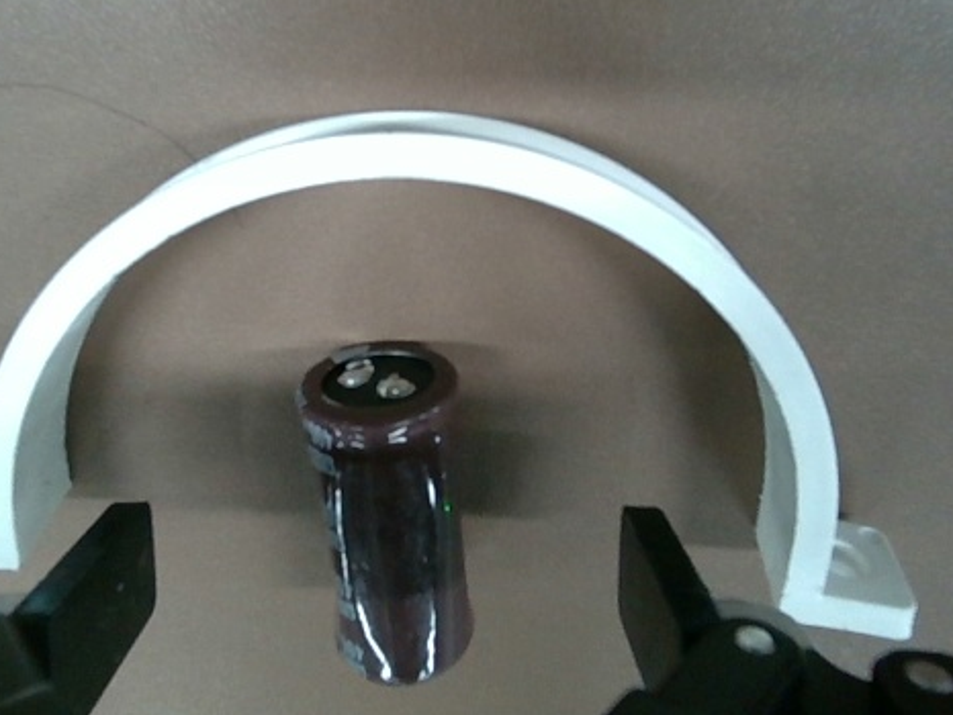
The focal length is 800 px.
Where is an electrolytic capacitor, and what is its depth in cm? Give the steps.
Pixel: (389, 538)
Edges: (369, 345), (427, 679)
Size in pixels = √((427 − 369)² + (679 − 345)²) = 339 px
Real size ≈ 6.7 cm
Distance = focal length × real size ÷ size in pixels = 800 × 6.7 ÷ 339 = 15.8 cm
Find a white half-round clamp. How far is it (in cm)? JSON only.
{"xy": [389, 172], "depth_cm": 12.3}
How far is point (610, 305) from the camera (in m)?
0.156
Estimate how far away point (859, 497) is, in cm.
17.0
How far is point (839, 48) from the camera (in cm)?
13.7
